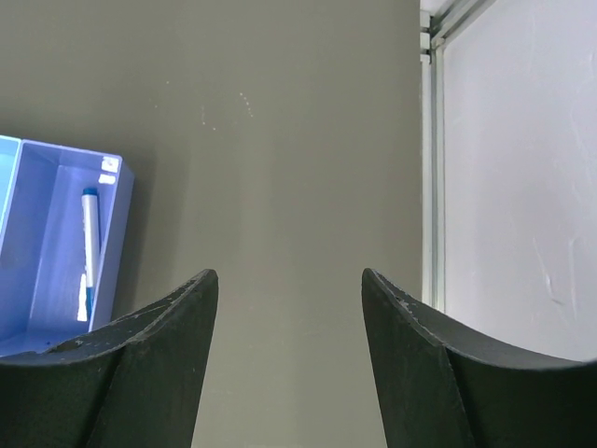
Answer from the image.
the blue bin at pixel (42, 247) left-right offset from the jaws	23.6 centimeters to the left
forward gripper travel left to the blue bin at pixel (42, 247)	12.4 centimeters
